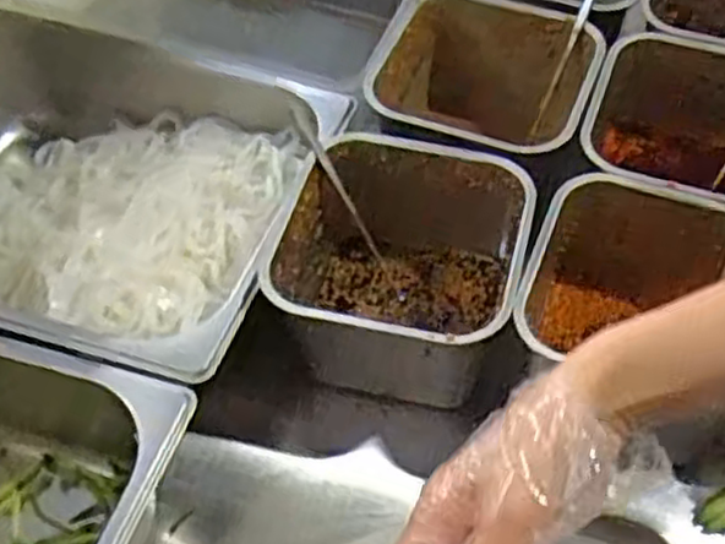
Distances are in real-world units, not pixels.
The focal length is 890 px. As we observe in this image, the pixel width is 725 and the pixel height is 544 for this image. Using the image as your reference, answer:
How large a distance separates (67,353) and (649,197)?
38.4 centimetres

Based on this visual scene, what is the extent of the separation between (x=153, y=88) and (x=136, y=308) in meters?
0.206

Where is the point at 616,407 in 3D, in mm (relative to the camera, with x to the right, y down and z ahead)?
(115, 61, 391)

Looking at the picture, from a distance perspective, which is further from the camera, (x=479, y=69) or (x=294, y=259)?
(x=479, y=69)

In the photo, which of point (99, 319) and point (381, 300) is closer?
point (99, 319)

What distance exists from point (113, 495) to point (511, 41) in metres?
0.458

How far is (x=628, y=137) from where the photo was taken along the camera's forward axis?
0.731m

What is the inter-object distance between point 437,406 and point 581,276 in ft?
0.470

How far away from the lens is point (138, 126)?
2.400 ft

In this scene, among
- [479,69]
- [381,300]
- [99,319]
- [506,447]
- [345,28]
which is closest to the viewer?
[506,447]

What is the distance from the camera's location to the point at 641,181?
59.3cm

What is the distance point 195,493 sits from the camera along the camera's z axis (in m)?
0.593

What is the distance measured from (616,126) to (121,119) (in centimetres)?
40.1

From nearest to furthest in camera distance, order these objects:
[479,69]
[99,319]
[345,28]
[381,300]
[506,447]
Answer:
[506,447]
[99,319]
[381,300]
[479,69]
[345,28]

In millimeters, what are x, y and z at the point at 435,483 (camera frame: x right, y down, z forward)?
(33, 95, 396)

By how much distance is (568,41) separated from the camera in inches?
27.96

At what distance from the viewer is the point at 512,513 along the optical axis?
0.365m

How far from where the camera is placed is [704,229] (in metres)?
0.584

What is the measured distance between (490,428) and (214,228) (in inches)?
12.22

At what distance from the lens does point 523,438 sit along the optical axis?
1.234ft

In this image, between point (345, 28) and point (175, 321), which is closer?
point (175, 321)

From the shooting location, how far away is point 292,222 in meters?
0.606

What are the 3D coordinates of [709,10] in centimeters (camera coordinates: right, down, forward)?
(31.8, -24.0, 78.9)
